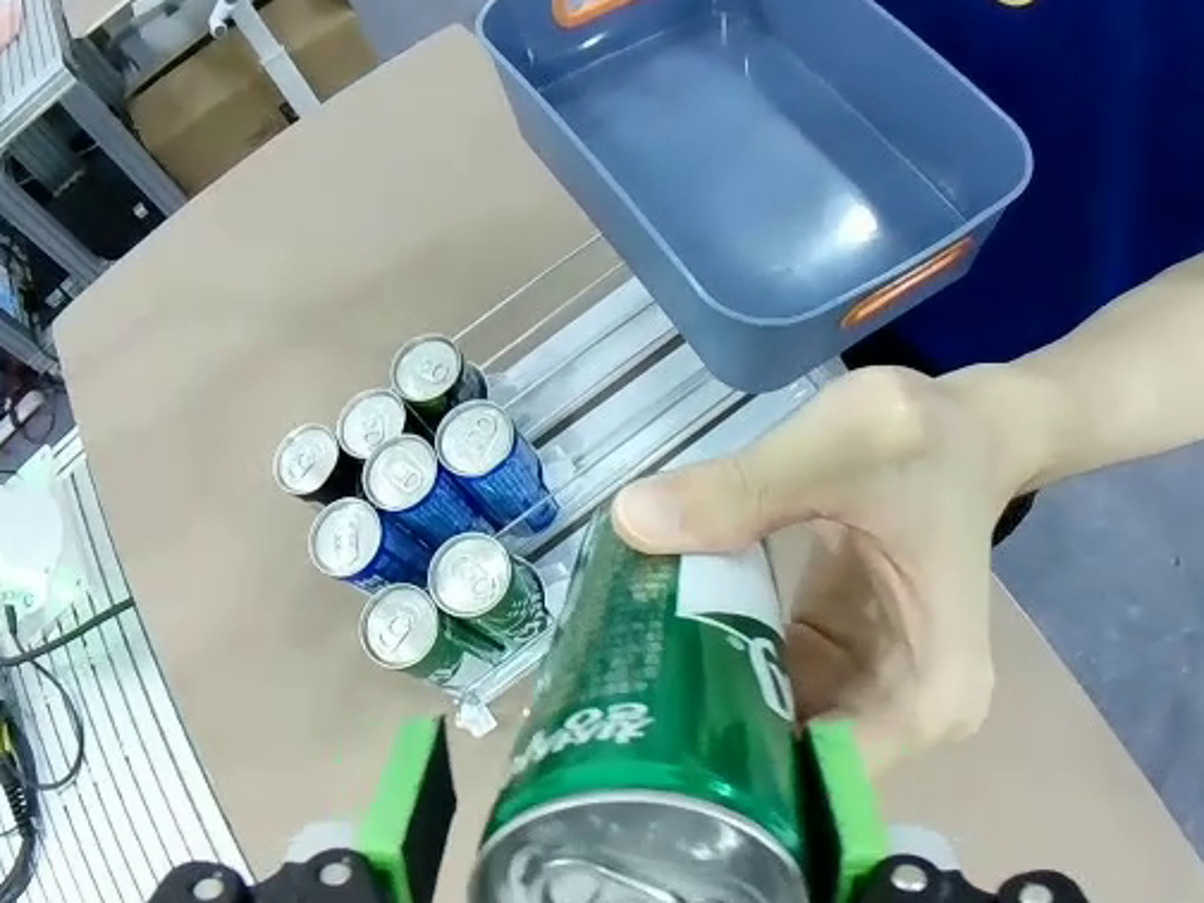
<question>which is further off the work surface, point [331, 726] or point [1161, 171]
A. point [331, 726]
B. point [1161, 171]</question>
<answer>B</answer>
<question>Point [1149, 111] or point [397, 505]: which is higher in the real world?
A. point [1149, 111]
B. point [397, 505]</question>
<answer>A</answer>
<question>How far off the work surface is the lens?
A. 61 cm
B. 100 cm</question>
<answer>A</answer>
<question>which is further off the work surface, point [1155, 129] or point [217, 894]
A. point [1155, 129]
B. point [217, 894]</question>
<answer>B</answer>
